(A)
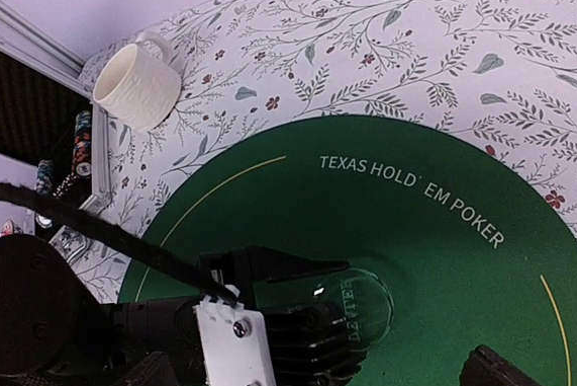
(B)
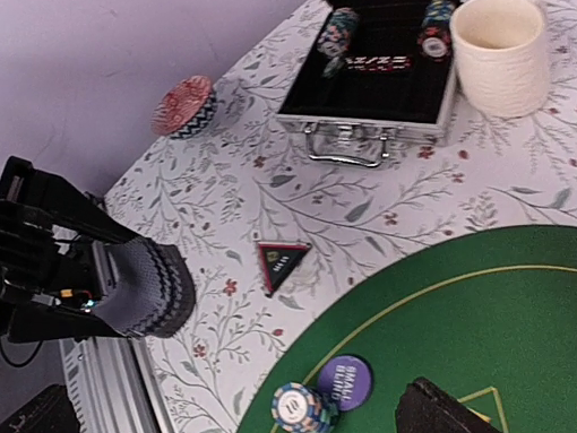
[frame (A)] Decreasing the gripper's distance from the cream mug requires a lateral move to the left.
